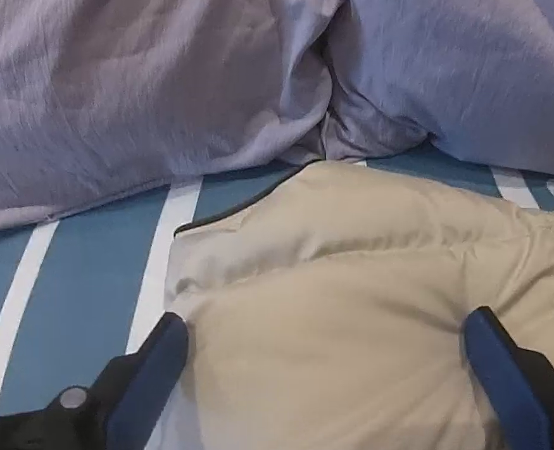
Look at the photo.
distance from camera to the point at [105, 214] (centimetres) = 30.3
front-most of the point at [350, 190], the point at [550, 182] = point at [350, 190]
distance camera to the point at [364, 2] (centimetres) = 22.0
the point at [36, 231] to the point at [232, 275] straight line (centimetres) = 27.0
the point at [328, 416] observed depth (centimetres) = 9.5
